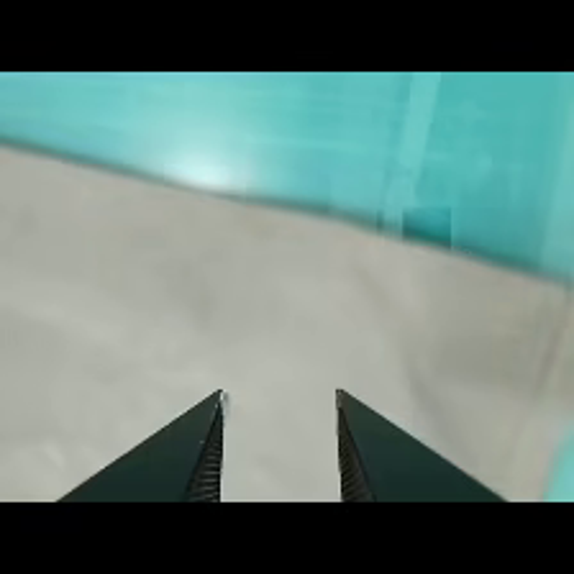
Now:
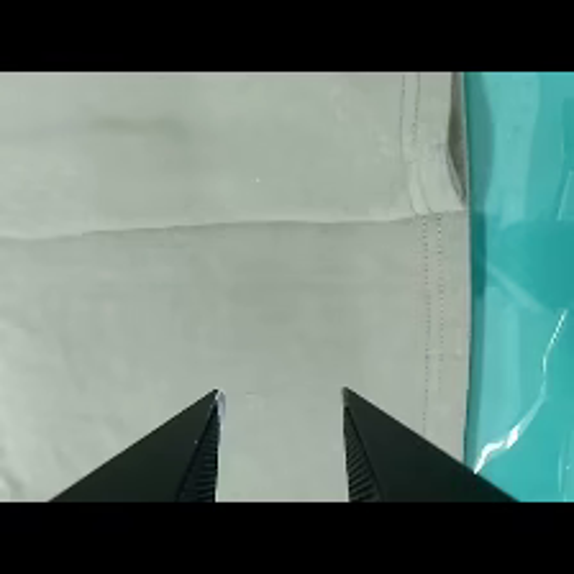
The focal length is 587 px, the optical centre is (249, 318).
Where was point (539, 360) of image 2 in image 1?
out of view
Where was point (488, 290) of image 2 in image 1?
out of view
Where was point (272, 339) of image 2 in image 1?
out of view
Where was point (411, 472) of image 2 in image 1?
on the gripper
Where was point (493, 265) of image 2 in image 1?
out of view
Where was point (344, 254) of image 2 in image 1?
out of view
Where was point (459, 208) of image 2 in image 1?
out of view
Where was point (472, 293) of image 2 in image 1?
out of view
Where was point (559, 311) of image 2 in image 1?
out of view
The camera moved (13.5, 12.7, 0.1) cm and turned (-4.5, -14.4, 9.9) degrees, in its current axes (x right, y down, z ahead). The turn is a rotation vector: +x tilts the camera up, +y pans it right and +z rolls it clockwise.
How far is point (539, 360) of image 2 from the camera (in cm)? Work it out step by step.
Same point in image 1: out of view, so can't triangulate
Estimated depth ~ 27.5 cm
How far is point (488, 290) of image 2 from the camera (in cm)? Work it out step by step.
Same point in image 1: out of view, so can't triangulate
Estimated depth ~ 27.5 cm
